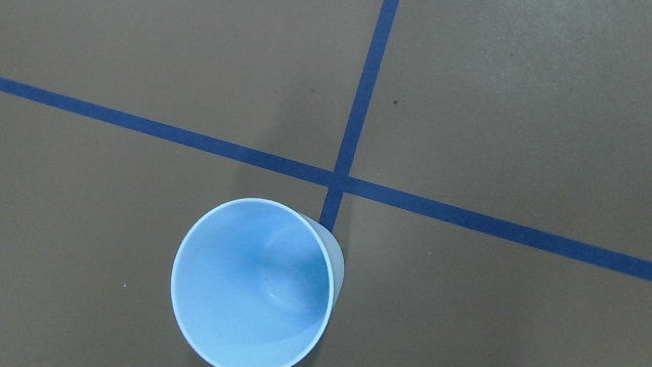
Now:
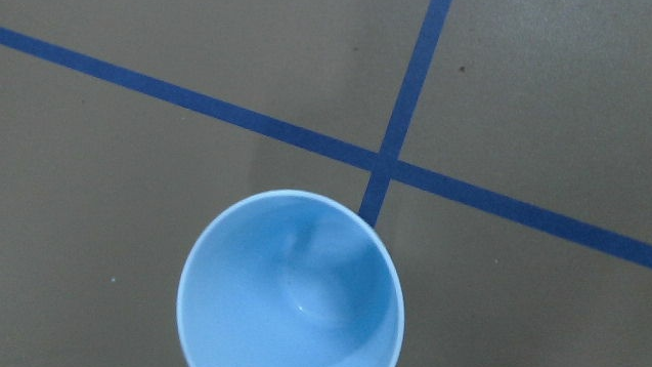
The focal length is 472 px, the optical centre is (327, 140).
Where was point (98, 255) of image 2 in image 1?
[113, 267]
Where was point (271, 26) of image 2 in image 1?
[246, 74]
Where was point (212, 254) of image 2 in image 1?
[197, 251]
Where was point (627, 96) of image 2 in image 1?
[523, 117]
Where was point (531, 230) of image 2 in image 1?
[455, 226]
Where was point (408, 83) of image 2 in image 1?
[354, 115]
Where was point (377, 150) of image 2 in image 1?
[332, 169]
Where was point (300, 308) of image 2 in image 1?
[275, 299]
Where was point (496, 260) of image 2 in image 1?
[429, 253]
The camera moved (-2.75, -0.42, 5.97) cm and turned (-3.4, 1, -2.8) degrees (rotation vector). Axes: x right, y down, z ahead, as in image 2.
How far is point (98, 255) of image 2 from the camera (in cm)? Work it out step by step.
Match in image 1: (113, 267)
Lens distortion: small
With the camera's turn undone = (113, 267) rotated by (3.4, -1, 2.8) degrees = (101, 228)
Parallax in y = 228 - 255 = -27 px
Pixels from centre = 228 - 140 = 88 px
Depth = (focal length × move down - pixels from centre × move ahead) / parallax = (472 × (-0.42) - 88 × 5.97) / (-27) = (-198.24 - 525.36) / (-27) = -723.6 / (-27) = 26.8 cm
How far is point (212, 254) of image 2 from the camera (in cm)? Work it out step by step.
Match in image 1: (197, 251)
Lens distortion: small
With the camera's turn undone = (197, 251) rotated by (3.4, -1, 2.8) degrees = (185, 216)
Parallax in y = 216 - 254 = -38 px
Pixels from centre = 216 - 140 = 76 px
Depth = (focal length × move down - pixels from centre × move ahead) / parallax = (472 × (-0.42) - 76 × 5.97) / (-38) = (-198.24 - 453.72) / (-38) = -651.96 / (-38) = 17.2 cm
